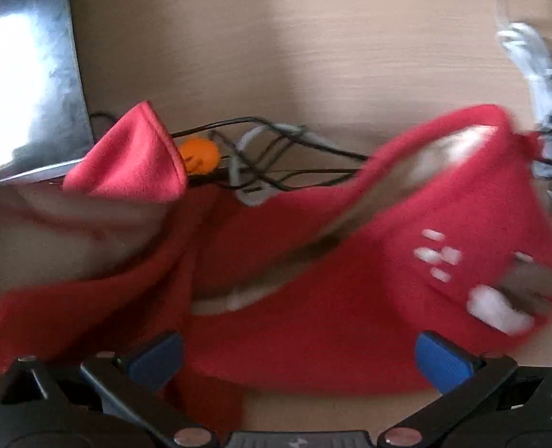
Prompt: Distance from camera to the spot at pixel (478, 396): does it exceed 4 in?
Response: No

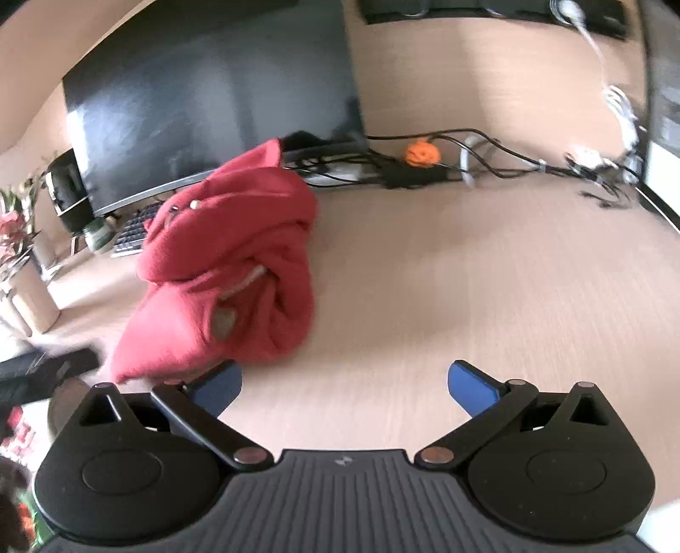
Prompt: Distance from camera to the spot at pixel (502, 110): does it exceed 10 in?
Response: Yes

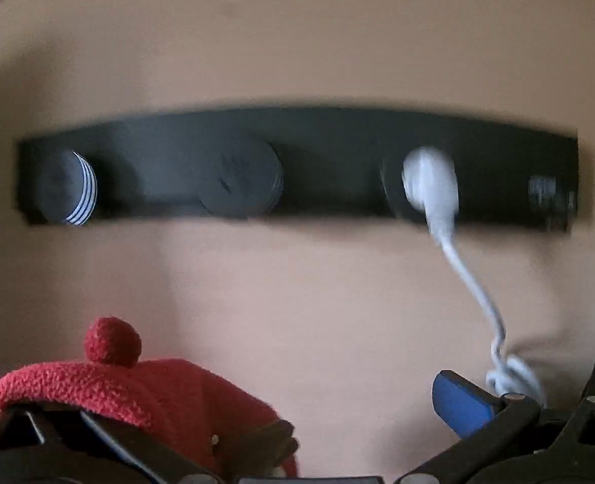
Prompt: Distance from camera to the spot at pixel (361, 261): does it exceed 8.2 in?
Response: Yes

